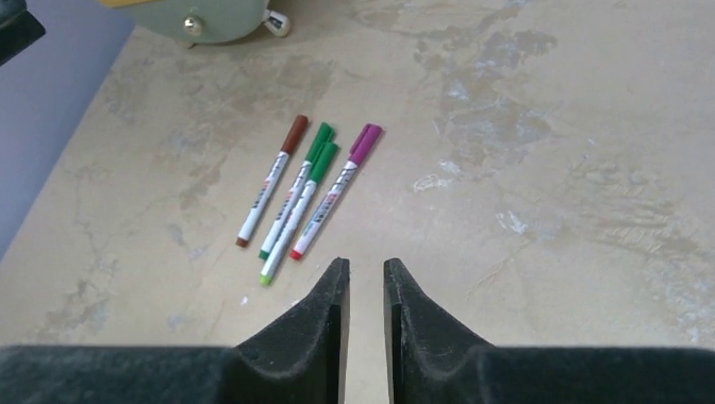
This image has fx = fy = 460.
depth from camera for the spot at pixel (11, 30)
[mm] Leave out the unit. 209
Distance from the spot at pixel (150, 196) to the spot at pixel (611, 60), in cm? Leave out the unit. 47.9
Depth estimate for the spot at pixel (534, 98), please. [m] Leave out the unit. 0.369
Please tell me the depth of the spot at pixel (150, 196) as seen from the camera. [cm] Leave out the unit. 52.9
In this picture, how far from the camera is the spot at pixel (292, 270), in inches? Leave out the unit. 16.0
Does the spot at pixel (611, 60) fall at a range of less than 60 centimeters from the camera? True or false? true
